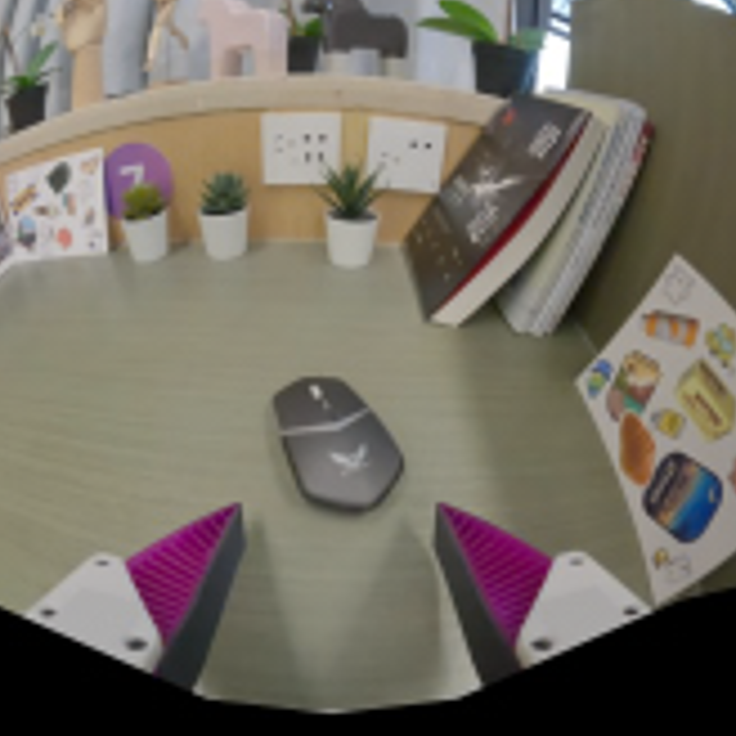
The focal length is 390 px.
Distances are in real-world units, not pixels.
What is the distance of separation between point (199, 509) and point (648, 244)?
15.84 inches

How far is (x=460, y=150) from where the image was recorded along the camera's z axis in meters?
0.405

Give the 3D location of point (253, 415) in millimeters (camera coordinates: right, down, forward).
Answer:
(-78, 33, 261)

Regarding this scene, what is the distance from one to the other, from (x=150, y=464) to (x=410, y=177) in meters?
0.399

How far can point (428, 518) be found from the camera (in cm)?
21.4

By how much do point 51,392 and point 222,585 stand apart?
0.257 metres

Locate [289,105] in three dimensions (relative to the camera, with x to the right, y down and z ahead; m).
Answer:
(-0.081, -0.292, 0.360)

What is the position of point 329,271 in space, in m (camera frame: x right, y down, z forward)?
(-0.041, -0.106, 0.420)

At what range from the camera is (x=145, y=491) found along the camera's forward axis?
20.3cm

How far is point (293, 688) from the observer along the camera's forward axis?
0.133 meters

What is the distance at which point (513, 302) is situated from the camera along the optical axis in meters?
0.365

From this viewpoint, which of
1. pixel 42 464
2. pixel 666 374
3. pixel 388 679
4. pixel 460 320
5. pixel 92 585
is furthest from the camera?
pixel 460 320

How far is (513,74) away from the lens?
35.3 cm

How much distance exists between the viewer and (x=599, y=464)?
25.1 cm

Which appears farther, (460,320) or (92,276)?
(92,276)

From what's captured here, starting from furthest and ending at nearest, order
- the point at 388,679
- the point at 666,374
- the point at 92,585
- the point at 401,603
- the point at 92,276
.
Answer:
the point at 92,276 > the point at 666,374 > the point at 401,603 > the point at 388,679 > the point at 92,585

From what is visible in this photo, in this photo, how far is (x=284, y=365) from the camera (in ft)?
0.988

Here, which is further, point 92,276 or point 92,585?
point 92,276

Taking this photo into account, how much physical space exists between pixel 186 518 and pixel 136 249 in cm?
35.5

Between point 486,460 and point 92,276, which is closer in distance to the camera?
point 486,460

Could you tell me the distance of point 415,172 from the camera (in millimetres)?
418

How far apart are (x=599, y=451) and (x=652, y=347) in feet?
0.297

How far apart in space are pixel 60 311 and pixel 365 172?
0.384 meters
